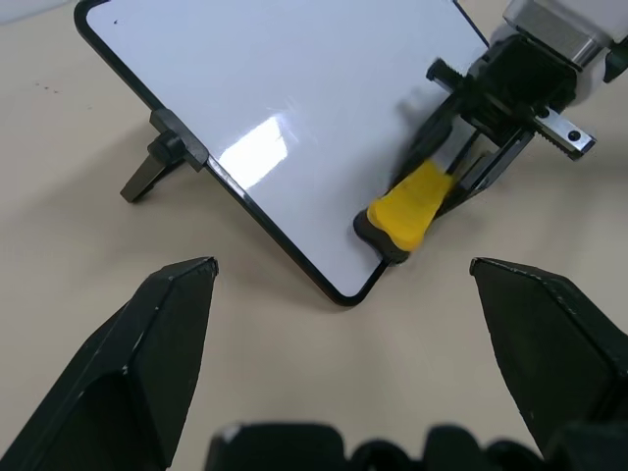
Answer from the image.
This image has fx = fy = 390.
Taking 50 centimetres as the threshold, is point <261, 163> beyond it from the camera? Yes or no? no
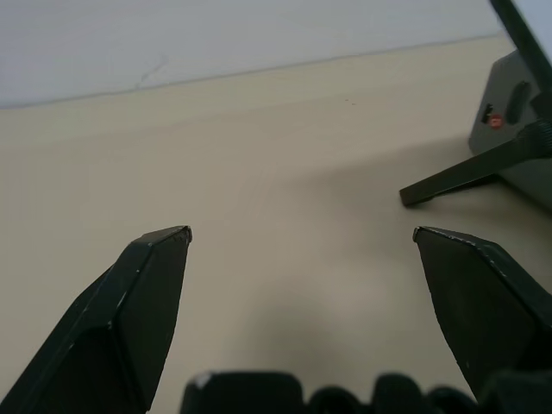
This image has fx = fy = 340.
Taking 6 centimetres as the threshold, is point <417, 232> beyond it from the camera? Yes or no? yes
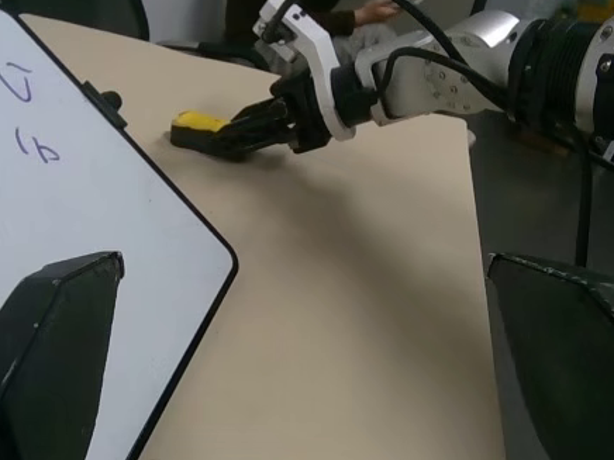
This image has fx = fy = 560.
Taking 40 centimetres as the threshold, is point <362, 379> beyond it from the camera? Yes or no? no
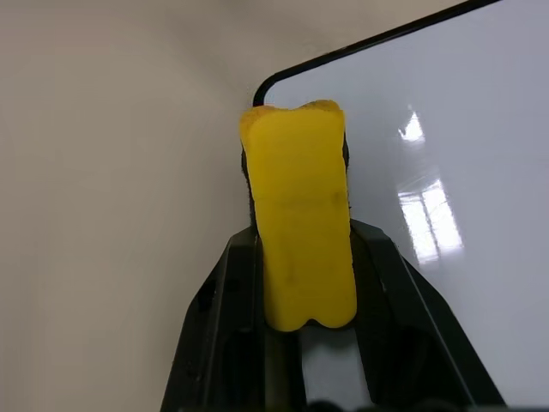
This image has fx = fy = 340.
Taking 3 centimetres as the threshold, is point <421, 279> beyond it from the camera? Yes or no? yes
